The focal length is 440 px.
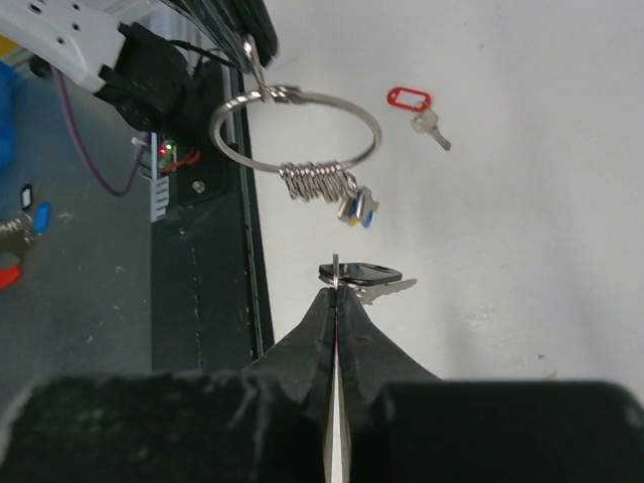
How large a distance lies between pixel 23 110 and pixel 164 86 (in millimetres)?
428

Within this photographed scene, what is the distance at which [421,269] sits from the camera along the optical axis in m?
0.393

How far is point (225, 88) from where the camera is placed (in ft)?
1.825

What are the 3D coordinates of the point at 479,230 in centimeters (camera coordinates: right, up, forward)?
(14.1, 0.9, 38.2)

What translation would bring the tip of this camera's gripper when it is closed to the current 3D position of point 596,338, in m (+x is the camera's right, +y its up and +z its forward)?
(0.206, -0.056, 0.173)

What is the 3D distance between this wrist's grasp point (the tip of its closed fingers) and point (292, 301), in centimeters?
29.2

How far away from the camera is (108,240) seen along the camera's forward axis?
56.7cm

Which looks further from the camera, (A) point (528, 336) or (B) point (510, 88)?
(B) point (510, 88)

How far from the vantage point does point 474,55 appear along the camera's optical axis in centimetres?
43.2

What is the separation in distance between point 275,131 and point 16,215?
43.5 centimetres

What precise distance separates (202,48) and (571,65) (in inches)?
16.60

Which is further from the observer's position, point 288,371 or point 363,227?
point 363,227

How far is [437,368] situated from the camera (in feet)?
1.192

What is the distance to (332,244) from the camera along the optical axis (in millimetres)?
437

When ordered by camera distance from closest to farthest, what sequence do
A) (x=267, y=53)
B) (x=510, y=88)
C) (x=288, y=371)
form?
1. (x=288, y=371)
2. (x=267, y=53)
3. (x=510, y=88)

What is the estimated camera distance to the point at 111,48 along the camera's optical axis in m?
0.431

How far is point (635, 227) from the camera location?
1.091 feet

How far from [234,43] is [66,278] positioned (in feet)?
1.764

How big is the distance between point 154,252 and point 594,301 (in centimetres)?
46.0

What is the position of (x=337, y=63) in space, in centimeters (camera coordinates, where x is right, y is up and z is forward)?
(1.8, 20.5, 50.1)

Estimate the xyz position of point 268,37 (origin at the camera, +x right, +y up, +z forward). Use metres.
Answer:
(-0.019, 0.072, 0.155)

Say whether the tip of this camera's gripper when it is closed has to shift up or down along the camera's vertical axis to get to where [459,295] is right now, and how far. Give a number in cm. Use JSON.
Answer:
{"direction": "down", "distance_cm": 2.8}

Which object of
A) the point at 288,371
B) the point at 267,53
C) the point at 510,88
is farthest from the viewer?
the point at 510,88

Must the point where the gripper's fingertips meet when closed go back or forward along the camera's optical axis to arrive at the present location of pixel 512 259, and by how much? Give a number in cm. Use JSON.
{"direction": "forward", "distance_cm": 21.4}

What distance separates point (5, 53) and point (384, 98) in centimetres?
73.4

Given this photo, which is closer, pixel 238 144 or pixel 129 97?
pixel 129 97

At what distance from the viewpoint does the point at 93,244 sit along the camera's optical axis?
1.892ft
